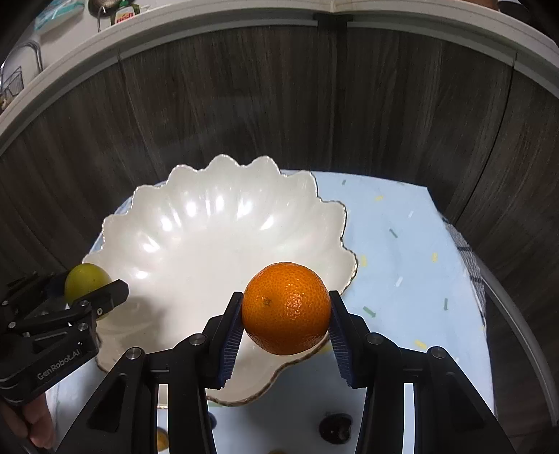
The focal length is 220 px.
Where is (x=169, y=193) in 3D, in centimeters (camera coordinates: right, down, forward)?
(-14.9, -4.7, 27.5)

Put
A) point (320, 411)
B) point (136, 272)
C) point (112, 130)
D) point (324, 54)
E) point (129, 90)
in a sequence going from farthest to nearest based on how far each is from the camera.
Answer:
point (324, 54) > point (112, 130) > point (129, 90) > point (136, 272) > point (320, 411)

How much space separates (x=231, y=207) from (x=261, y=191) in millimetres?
46

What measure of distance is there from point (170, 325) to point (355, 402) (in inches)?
7.58

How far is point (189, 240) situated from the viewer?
0.272 meters

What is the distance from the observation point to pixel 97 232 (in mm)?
411

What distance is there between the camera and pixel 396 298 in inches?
7.94

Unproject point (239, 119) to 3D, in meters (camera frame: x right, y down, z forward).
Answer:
(-0.083, -0.225, 0.425)

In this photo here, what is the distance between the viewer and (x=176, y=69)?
29.5 centimetres

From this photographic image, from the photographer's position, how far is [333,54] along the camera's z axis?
38.8 cm

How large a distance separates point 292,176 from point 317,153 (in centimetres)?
36.2

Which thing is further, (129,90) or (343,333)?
(129,90)

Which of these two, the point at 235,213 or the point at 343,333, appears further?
the point at 235,213

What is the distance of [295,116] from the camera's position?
1.550 ft

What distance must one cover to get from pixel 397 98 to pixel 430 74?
0.093m

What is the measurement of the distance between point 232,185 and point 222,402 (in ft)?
0.797

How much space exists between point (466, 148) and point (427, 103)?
97mm

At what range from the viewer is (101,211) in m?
0.389

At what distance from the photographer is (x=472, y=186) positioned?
0.805ft

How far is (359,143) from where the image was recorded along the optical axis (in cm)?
47.0

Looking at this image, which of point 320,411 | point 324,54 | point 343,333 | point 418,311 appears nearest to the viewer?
point 343,333

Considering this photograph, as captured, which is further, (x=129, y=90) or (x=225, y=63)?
(x=225, y=63)

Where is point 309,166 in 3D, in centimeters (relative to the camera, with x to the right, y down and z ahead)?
(8.1, -16.6, 59.4)
